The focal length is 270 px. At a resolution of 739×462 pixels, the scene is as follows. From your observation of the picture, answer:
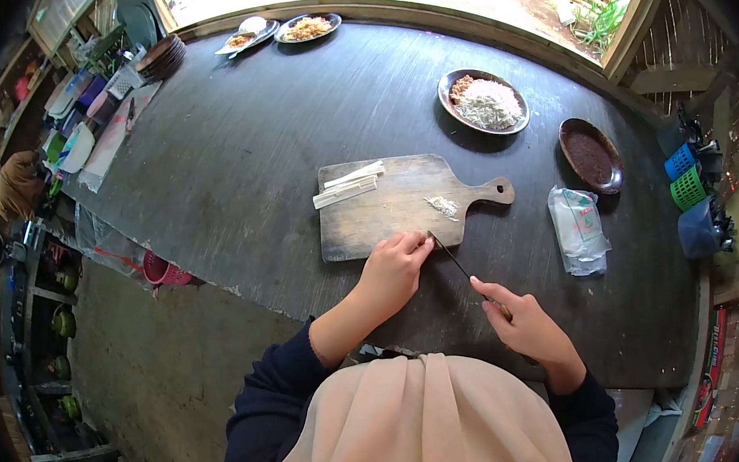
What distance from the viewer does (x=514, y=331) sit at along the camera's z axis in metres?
0.283

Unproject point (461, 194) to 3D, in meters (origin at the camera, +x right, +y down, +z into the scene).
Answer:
(0.145, -0.059, 0.415)

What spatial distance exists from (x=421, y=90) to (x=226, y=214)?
1.499ft

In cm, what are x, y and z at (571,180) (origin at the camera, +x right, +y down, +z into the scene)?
(40.0, -10.6, 42.9)

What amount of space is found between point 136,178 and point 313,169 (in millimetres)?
519

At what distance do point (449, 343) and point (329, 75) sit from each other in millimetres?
589

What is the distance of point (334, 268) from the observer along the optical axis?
0.401 metres

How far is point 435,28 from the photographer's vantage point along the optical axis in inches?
23.22

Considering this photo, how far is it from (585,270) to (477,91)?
0.392 metres

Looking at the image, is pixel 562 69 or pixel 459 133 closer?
pixel 459 133

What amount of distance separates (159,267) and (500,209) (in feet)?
5.385

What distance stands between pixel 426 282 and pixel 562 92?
61.7cm

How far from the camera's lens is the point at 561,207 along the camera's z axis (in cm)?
39.1

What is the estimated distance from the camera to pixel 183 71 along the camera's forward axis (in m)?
0.659

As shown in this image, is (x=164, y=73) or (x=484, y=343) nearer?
(x=484, y=343)

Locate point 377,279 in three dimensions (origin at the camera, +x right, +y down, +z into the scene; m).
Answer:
(0.010, 0.058, 0.326)

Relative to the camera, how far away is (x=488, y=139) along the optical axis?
17.89 inches

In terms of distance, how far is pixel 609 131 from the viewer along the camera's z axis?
1.547 ft

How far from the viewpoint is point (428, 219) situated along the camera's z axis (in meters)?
0.406

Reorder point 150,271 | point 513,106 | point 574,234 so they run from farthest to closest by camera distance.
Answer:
point 150,271 > point 513,106 > point 574,234

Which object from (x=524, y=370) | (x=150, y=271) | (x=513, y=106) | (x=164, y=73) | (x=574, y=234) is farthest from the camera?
(x=150, y=271)

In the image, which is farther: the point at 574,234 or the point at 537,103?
the point at 537,103

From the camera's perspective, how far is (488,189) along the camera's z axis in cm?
41.5
